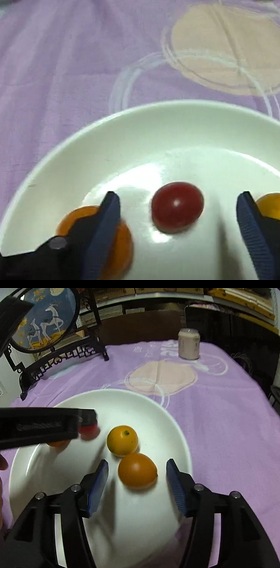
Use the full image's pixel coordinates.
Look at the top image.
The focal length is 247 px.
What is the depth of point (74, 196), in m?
0.15
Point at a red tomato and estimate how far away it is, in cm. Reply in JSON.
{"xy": [177, 207], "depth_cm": 13.5}
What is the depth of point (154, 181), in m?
0.17
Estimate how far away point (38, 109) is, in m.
0.20
